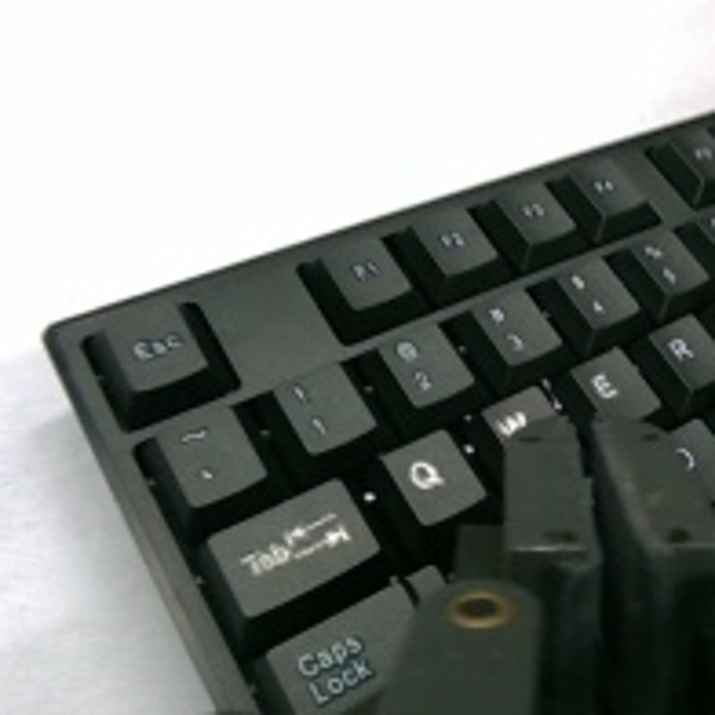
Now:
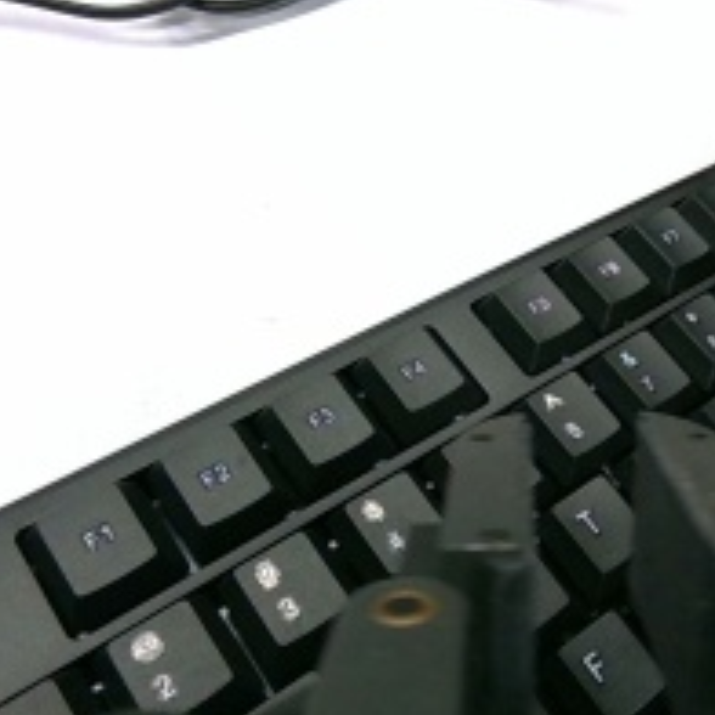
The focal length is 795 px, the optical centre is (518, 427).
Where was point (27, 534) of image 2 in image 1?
[307, 267]
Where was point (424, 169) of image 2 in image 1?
[586, 63]
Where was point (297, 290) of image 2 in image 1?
[484, 142]
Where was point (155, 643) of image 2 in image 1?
[413, 351]
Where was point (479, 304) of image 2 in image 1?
[652, 150]
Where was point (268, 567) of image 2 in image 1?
[498, 309]
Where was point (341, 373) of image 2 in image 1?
[543, 186]
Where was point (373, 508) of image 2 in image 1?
[578, 280]
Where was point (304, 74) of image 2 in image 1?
out of view
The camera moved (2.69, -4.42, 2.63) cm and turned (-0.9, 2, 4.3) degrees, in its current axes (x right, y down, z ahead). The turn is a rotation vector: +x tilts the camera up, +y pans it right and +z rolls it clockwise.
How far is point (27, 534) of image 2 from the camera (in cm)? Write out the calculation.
Match in image 1: (307, 267)
Lens distortion: small
Corrected for the turn = (307, 267) rotated by (0.9, -2, -4.3) degrees = (264, 270)
Parallax in y = 270 - 534 = -264 px
Pixels from centre = 270 - 427 = -157 px
Depth = (focal length × move down - pixels from centre × move ahead) / parallax = (795 × (-4.42) - (-157) × 2.63) / (-264) = (-3513.9 - (-412.91)) / (-264) = -3100.99 / (-264) = 11.7 cm
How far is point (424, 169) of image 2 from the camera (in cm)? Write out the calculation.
Match in image 1: (586, 63)
Lens distortion: small
Corrected for the turn = (586, 63) rotated by (0.9, -2, -4.3) degrees = (530, 45)
Parallax in y = 45 - 169 = -124 px
Pixels from centre = 45 - 427 = -382 px
Depth = (focal length × move down - pixels from centre × move ahead) / parallax = (795 × (-4.42) - (-382) × 2.63) / (-124) = (-3513.9 - (-1004.66)) / (-124) = -2509.24 / (-124) = 20.2 cm
